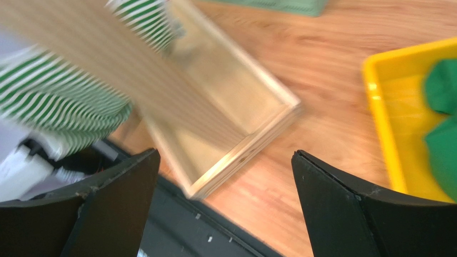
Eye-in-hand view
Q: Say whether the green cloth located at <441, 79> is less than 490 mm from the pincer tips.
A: Yes.
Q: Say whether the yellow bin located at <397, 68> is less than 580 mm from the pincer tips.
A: Yes.
